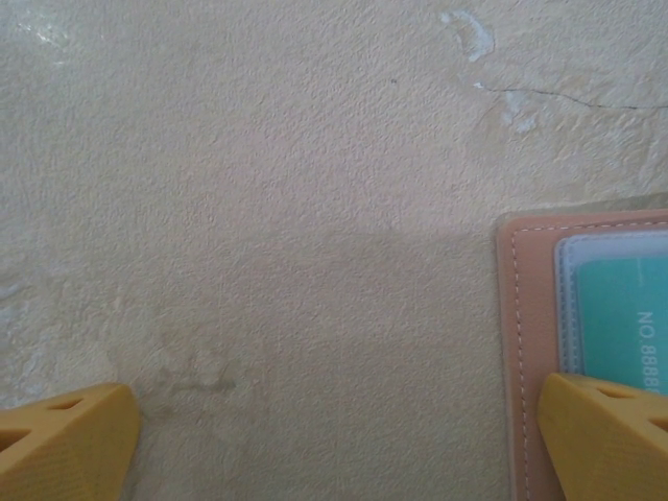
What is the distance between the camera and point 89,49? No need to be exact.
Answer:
4 inches
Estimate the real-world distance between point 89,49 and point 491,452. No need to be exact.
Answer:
5 inches
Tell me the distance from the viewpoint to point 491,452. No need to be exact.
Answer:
4 inches
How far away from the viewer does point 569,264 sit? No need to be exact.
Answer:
4 inches
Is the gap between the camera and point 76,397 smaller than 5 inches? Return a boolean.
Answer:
true
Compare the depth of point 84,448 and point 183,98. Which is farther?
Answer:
point 183,98
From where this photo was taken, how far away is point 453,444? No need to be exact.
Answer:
4 inches
